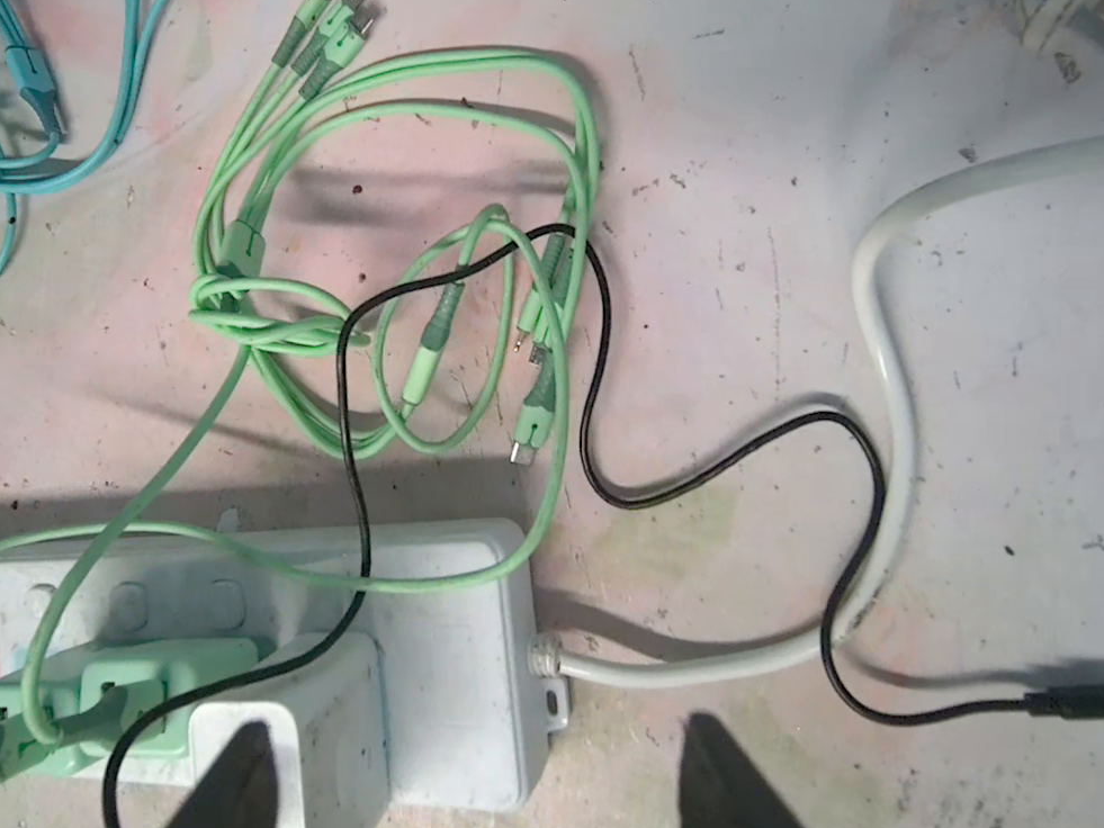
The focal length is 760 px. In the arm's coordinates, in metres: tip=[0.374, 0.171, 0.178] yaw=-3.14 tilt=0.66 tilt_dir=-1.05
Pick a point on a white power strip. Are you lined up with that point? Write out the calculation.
White power strip: pixel (467, 707)
Going straight down, the gripper lands at: (641, 536)
Offset right in the image: about -0.049 m
Offset up in the image: about -0.045 m
Image right, in the arm's axes = (cos(yaw), sin(yaw)) = (cos(-3.14), sin(-3.14)) = (-1.000, -0.002)
Image up, in the arm's axes = (-sin(yaw), cos(yaw)) = (0.002, -1.000)
Move = offset right * image right + offset up * image up = -0.049 * (-1.000, -0.002) + (-0.045) * (0.002, -1.000) = (0.049, 0.045) m
Goal = tip + move = (0.374, 0.171) + (0.049, 0.045) = (0.423, 0.216) m
Distance to move = sqrt(0.049^2 + 0.045^2) = 0.067 m
Lined up (within 0.02 m)? 0.067 >= 0.02, so no
